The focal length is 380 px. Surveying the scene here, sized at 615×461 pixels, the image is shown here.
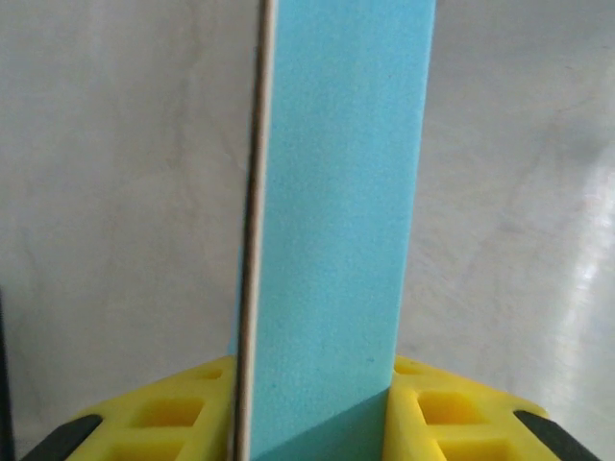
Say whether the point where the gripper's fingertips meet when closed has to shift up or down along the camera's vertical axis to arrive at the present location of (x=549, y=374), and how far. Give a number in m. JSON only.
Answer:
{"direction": "down", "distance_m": 0.032}

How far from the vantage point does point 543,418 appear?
0.062 metres

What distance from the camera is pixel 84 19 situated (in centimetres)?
24.4

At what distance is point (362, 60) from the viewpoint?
6.3 cm

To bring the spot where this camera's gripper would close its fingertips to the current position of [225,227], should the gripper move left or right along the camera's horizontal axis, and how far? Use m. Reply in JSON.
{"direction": "left", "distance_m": 0.044}

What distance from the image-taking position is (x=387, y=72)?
0.064 meters

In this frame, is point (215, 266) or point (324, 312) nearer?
point (324, 312)

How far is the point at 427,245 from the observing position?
19.3 centimetres

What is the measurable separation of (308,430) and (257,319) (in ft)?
0.075

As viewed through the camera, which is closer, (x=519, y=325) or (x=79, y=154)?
(x=519, y=325)

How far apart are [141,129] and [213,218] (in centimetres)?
7.4

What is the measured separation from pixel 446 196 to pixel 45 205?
23.8 centimetres

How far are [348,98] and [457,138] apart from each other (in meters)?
0.154

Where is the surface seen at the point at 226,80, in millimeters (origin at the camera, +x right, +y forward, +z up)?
(-45, 222, 90)

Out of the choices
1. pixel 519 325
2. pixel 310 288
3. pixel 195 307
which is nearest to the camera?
pixel 310 288

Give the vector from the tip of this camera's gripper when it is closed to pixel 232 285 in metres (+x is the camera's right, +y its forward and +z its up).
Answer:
(-0.039, 0.115, 0.005)

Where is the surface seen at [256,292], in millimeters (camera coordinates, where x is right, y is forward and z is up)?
(-8, 63, -10)

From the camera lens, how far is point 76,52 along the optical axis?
0.242 meters

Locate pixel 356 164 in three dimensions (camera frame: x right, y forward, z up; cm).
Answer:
(0.9, 6.5, 1.1)

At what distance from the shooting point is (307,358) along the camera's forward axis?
0.213 ft

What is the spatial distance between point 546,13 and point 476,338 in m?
0.172

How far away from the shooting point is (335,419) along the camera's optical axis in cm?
6.8

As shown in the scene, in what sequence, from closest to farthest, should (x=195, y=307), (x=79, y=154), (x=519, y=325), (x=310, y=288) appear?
(x=310, y=288), (x=519, y=325), (x=195, y=307), (x=79, y=154)

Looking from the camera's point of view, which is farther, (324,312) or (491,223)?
(491,223)

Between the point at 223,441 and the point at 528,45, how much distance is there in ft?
0.750

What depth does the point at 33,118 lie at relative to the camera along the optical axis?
24.2cm

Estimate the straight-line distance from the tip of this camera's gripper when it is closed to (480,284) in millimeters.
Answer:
129
